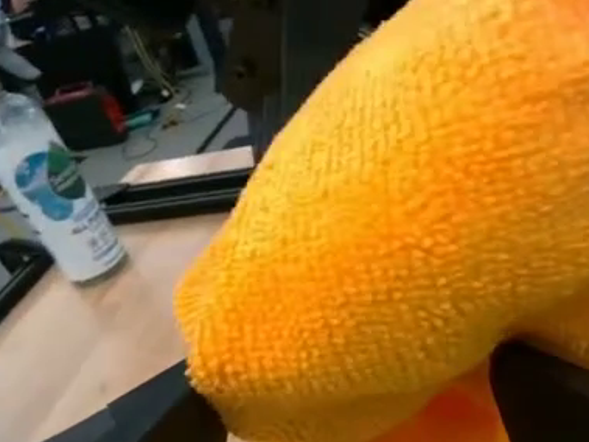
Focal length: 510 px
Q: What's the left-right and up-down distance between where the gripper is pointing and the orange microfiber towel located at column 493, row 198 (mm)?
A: Move 15 millimetres to the right and 42 millimetres up.
